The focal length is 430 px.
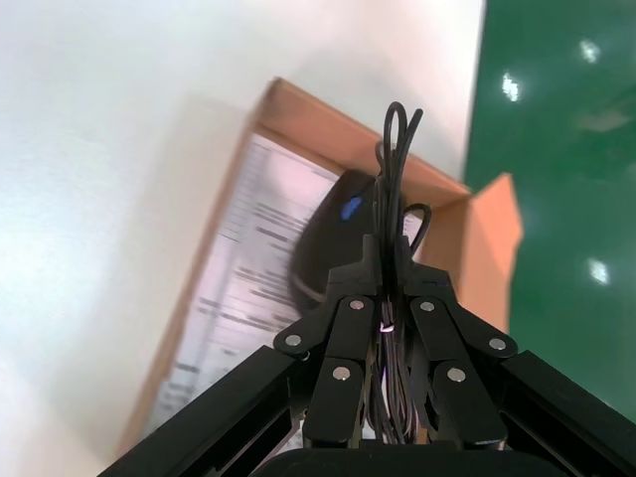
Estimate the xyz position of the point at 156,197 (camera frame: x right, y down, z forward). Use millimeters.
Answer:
(-100, -26, 282)

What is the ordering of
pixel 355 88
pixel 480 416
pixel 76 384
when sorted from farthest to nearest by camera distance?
1. pixel 355 88
2. pixel 76 384
3. pixel 480 416

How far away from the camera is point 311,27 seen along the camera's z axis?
367 mm

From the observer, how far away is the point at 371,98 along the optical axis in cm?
37.5

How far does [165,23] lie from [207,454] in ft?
1.038

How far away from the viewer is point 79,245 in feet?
0.850

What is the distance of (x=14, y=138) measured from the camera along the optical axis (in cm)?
26.1

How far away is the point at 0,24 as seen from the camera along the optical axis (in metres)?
0.274

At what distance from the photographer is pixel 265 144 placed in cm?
31.9

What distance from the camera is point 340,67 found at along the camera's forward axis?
36.9 centimetres

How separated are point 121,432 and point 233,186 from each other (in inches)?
6.18

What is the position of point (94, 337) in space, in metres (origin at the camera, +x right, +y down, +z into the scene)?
(-0.122, 0.055, 0.250)

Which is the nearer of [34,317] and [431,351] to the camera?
[431,351]

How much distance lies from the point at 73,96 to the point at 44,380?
0.165 m

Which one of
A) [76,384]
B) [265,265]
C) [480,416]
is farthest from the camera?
[265,265]

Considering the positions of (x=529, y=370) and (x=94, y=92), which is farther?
(x=94, y=92)

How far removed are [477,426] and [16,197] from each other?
269 millimetres

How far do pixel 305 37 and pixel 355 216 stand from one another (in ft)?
0.522

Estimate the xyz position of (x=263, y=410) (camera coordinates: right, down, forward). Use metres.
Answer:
(-0.011, 0.034, 0.087)

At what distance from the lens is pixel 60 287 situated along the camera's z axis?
0.250 metres

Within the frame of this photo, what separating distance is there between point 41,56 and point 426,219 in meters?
0.282

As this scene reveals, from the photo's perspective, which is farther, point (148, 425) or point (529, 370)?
point (148, 425)

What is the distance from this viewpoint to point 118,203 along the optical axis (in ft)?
0.895
